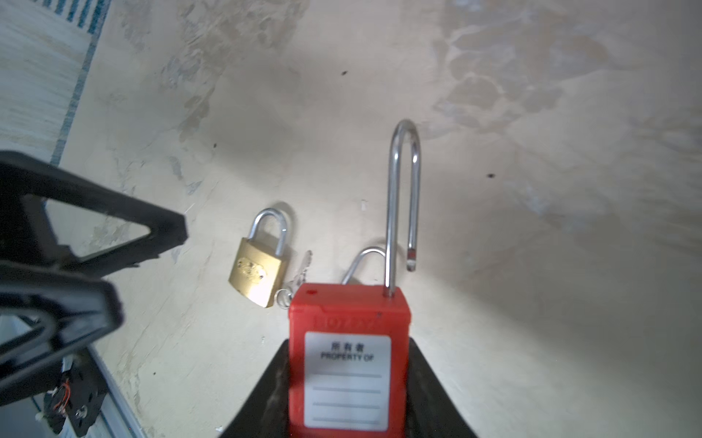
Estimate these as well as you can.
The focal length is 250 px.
Q: Find the depth of the surface at x=288, y=154. Answer in mm. Reply in plain English.
A: 221 mm from the camera.
Q: Find the depth of the surface at x=104, y=393. Answer in mm. Reply in plain English.
A: 301 mm from the camera.
Q: Find the depth of the surface at x=630, y=371. Answer in mm. Reply in plain English.
A: 121 mm from the camera.
Q: Find the depth of the surface at x=327, y=62. Answer in mm. Reply in plain English.
A: 212 mm from the camera.
Q: Find the depth of the surface at x=565, y=335. Answer in mm. Reply in plain English.
A: 132 mm from the camera.
Q: Find the depth of the surface at x=609, y=353. Answer in mm. Reply in plain English.
A: 124 mm from the camera.
